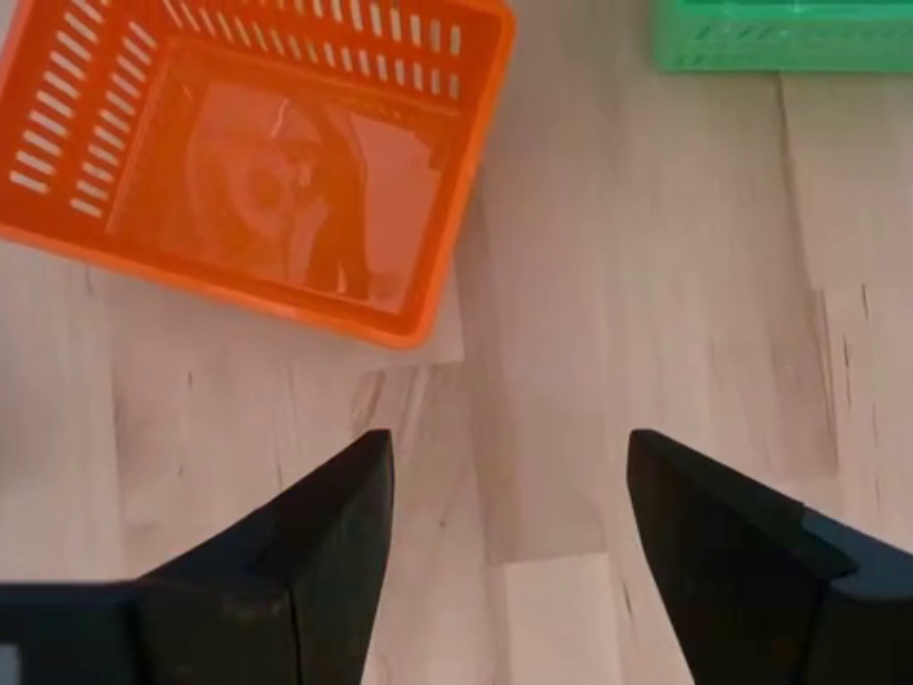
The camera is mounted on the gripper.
**Operator question: is the orange basket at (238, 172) to the gripper's left in this view?
(A) No
(B) Yes**
B

**fingertips to the orange basket, forward component along the gripper's axis only?
(A) 151 mm
(B) 78 mm**
A

**What's the vertical misalignment between the gripper heading and the orange basket, seen in the wrist cam?
(A) down 35 mm
(B) up 35 mm**
B

